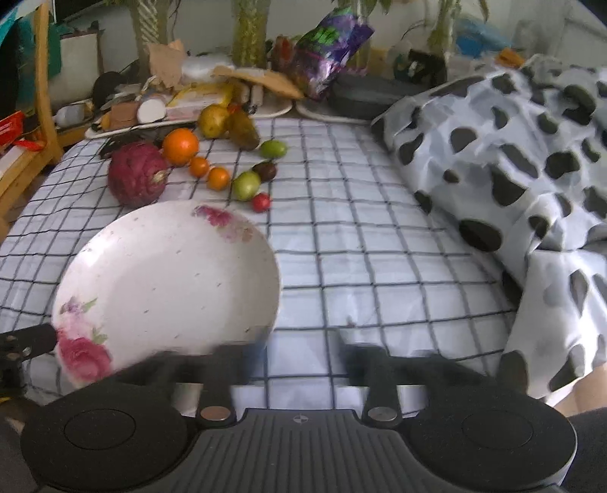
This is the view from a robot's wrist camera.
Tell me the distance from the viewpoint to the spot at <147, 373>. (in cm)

Roughly 7.2 cm

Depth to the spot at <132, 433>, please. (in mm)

Roughly 44 mm

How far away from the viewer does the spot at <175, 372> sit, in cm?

Roughly 7.3 cm

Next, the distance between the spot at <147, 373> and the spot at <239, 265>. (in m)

Roughly 0.171 m

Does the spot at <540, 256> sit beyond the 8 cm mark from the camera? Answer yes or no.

Yes

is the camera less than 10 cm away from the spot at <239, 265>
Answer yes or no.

No

